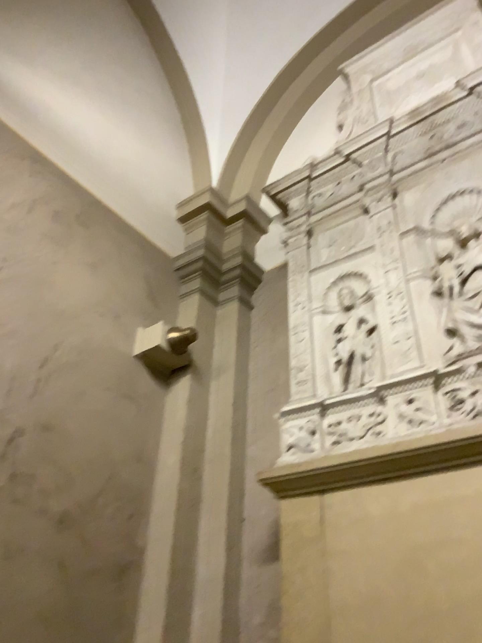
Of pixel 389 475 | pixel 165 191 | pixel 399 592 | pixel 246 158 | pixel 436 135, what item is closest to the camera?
pixel 399 592

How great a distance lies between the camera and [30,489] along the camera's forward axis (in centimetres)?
234

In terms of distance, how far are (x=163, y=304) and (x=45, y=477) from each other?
1.41 meters

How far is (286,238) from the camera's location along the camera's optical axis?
3.58m

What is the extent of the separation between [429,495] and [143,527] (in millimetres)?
1446

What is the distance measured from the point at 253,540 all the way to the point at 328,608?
27.3 inches

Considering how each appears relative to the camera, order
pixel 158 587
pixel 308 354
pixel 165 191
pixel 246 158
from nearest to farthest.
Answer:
pixel 158 587 < pixel 308 354 < pixel 165 191 < pixel 246 158

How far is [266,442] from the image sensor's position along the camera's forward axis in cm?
308

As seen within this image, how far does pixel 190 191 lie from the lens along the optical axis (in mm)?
4234

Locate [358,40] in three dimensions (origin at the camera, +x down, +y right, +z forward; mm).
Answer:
(-2255, 943, 4352)

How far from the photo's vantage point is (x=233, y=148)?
4.34 m

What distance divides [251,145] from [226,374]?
2.07 m

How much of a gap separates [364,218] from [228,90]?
1.89 meters

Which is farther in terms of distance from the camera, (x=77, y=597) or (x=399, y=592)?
(x=77, y=597)

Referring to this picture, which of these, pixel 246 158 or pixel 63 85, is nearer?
pixel 63 85

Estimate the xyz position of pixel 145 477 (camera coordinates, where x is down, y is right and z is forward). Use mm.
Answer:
(847, -519, 2906)

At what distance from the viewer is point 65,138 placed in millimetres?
3262

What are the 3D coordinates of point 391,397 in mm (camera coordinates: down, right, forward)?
(351, 683, 2465)

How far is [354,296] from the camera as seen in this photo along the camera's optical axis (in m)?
2.98

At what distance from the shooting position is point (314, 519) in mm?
2377

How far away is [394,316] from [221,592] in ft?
5.26

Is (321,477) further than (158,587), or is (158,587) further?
(158,587)

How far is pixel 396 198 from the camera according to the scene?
3.15 metres
